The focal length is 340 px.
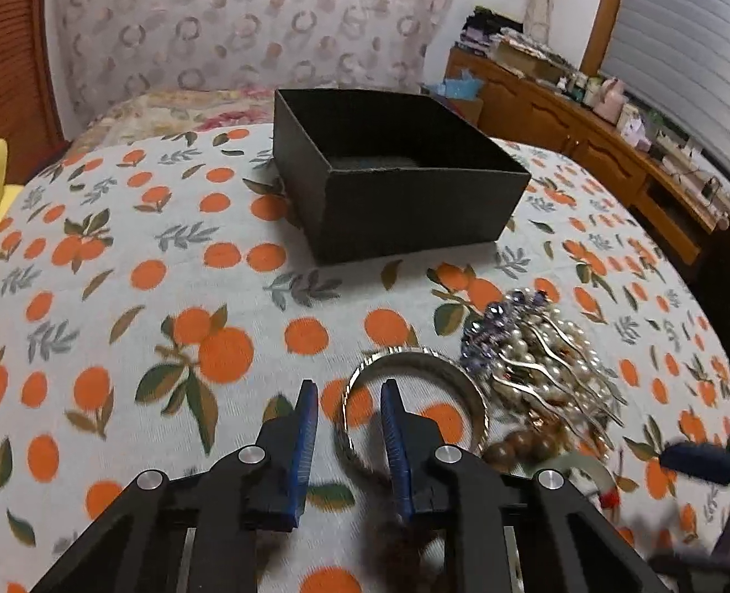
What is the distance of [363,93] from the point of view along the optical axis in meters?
0.223

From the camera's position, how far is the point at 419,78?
1.860m

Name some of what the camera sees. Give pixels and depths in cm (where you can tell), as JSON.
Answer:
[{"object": "open black box", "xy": [400, 195], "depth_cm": 15.4}, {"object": "patterned curtain", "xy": [252, 12]}, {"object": "silver bangle", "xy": [453, 371]}, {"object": "cluttered wooden sideboard", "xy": [627, 150]}]

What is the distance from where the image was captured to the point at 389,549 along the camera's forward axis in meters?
0.096

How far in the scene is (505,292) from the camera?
190 millimetres

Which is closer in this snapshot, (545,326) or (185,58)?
(545,326)

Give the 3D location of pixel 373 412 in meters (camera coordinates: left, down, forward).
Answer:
(-0.003, 0.046, 0.130)

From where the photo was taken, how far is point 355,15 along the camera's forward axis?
1.461m

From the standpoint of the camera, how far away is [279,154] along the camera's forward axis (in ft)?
0.690

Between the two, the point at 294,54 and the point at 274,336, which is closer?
the point at 274,336

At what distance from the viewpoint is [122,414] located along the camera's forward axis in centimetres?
10.5

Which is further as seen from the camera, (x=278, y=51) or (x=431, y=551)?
(x=278, y=51)

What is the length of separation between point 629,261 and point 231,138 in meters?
0.392

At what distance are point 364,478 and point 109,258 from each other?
17.5cm

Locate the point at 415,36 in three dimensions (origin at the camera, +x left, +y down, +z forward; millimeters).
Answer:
(-328, -1599, 1620)

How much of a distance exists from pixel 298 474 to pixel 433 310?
115mm

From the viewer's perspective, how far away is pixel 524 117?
1412 mm

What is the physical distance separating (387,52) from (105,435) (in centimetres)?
223.7
